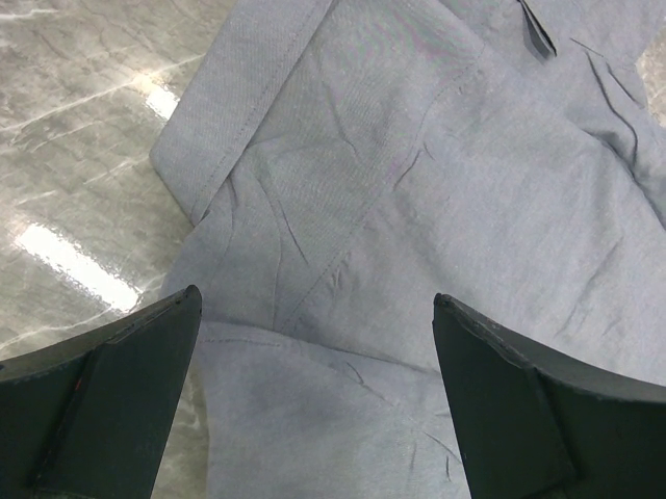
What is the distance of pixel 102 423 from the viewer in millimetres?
87

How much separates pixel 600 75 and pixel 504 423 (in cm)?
33.8

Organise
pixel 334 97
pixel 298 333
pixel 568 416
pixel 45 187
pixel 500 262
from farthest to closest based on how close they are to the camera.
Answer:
1. pixel 500 262
2. pixel 298 333
3. pixel 334 97
4. pixel 45 187
5. pixel 568 416

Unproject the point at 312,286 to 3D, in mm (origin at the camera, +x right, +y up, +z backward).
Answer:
(-12, -22, -262)

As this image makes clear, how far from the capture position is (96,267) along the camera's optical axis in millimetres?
223

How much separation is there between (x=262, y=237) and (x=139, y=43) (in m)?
0.12

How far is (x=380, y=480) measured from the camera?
0.29m

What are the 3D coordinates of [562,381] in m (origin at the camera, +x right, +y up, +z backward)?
(0.041, -0.023, -0.072)

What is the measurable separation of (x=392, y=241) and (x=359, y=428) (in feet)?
0.43

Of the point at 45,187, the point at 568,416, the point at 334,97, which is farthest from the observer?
the point at 334,97

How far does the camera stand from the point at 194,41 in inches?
8.84

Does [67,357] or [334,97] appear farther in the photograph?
[334,97]

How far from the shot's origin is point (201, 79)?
21.2 cm

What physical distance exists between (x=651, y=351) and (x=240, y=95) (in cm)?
43.5

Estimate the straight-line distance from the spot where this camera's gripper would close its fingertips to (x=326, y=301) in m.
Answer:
0.12

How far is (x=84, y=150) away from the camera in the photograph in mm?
214

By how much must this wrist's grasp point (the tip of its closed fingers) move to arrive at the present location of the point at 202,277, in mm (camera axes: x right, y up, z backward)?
(-69, 3, -88)

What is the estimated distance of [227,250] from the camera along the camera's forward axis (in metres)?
0.24

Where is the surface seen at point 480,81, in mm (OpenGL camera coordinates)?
(96, 110, -261)

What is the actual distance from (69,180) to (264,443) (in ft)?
0.63

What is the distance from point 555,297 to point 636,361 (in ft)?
0.44

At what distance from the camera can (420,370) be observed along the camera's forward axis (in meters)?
0.30

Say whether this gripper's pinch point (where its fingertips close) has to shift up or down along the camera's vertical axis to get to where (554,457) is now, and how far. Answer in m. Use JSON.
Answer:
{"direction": "down", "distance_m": 0.017}

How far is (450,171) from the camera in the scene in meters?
0.29

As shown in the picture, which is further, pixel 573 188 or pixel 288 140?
pixel 573 188

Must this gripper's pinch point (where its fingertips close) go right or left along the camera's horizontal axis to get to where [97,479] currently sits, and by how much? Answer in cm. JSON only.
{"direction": "left", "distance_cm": 4.4}
